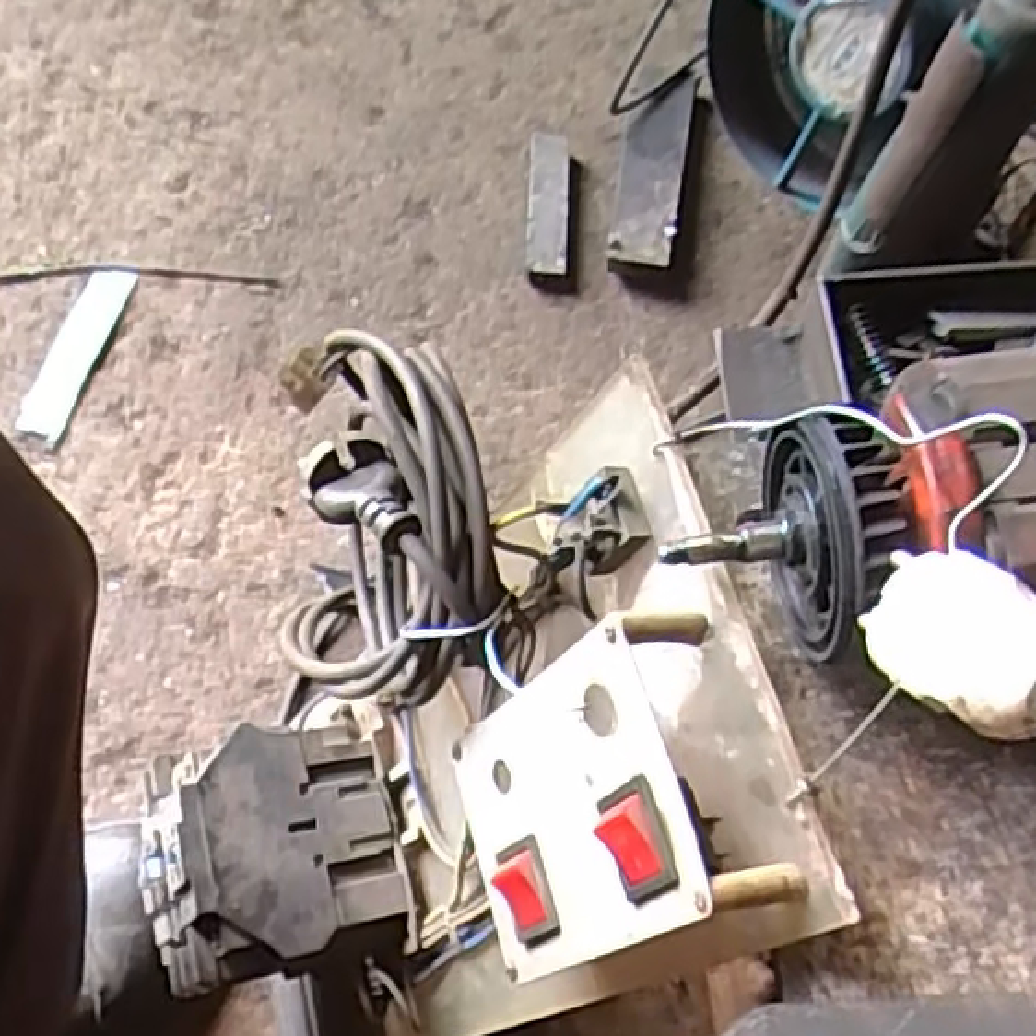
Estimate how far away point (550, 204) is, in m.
0.80
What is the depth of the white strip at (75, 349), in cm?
77.8
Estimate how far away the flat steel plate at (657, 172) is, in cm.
81.8
